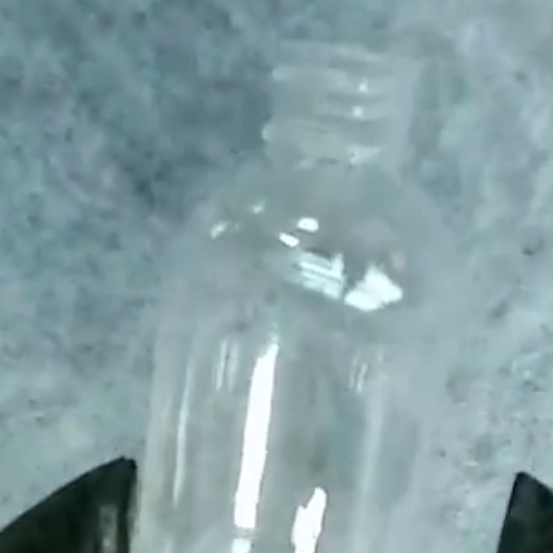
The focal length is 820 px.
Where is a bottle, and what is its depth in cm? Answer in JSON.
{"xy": [304, 328], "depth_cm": 14.0}
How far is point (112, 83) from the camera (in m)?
0.125
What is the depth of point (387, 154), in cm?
12.9
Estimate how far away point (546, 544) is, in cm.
10.5
